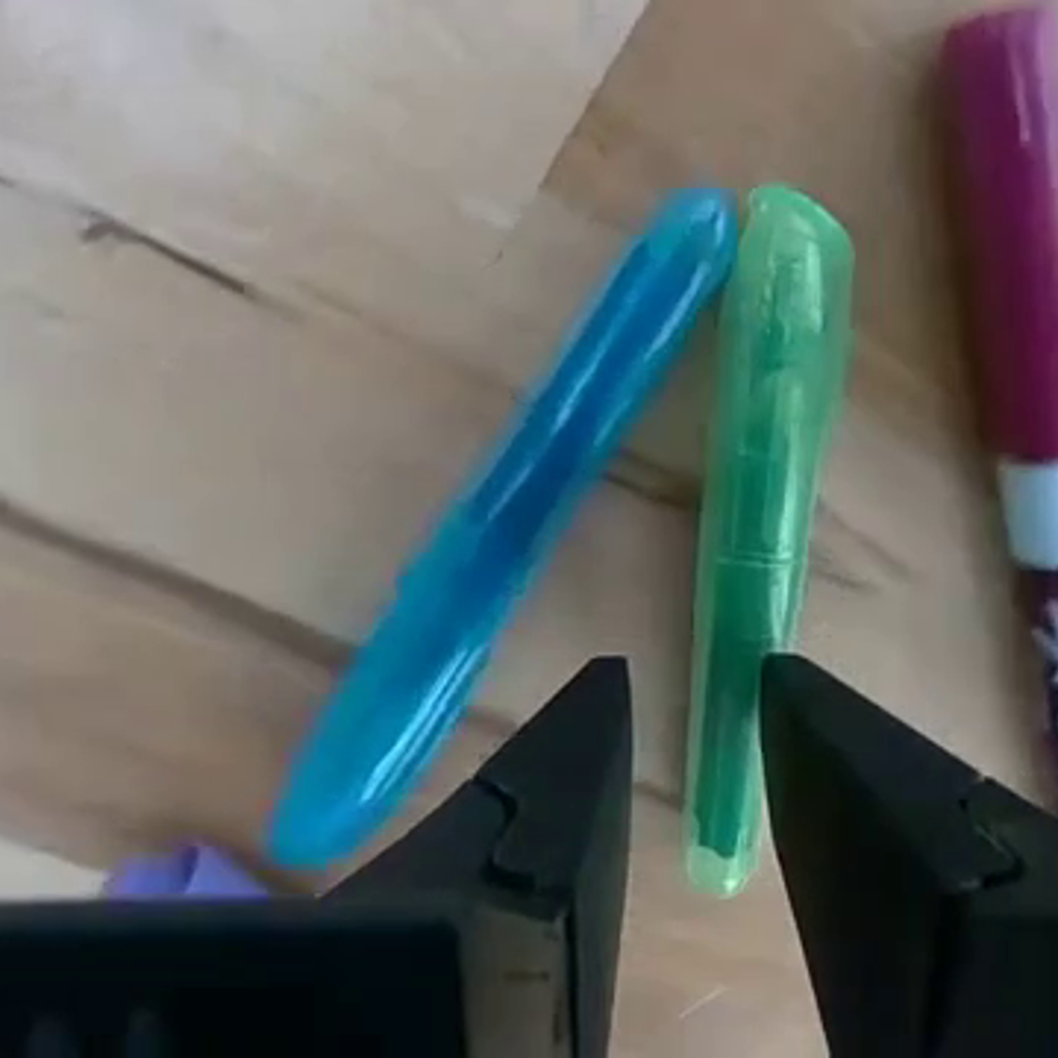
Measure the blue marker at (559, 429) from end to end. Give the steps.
Real size: about 9.3 cm
Endpoints: (294, 868), (705, 190)
Size in pixels = sqrt((705 - 294)^2 + (868 - 190)^2) = 793 px
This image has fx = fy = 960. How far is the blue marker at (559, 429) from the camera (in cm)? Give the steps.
Depth = focal length * real size / size in pixels = 960 * 9.3 / 793 = 11.3 cm
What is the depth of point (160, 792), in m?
0.12
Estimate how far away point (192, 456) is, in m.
0.10
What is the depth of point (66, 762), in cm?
11.6
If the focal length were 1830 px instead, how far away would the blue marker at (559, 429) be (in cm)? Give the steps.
Depth = focal length * real size / size in pixels = 1830 * 9.3 / 793 = 21.5 cm
